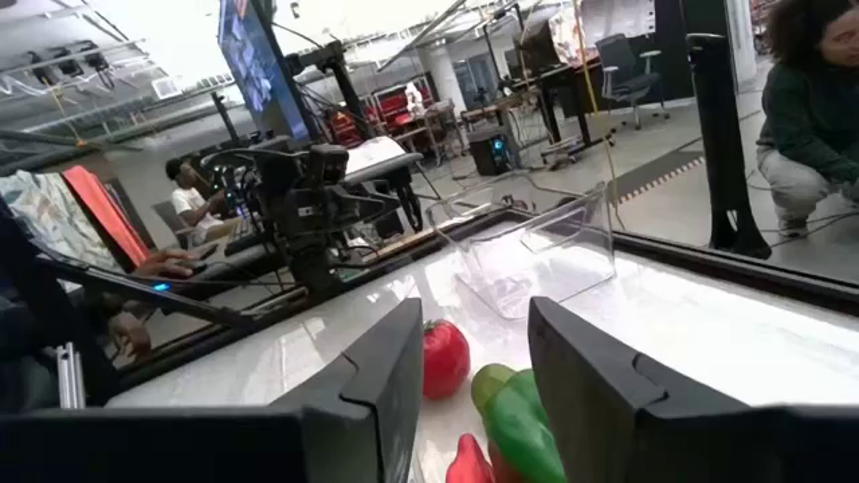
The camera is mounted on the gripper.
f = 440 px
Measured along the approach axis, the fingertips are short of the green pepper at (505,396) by 4.8in.
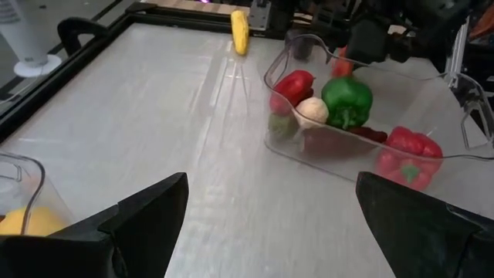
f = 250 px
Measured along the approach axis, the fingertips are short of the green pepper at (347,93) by 9.5in.
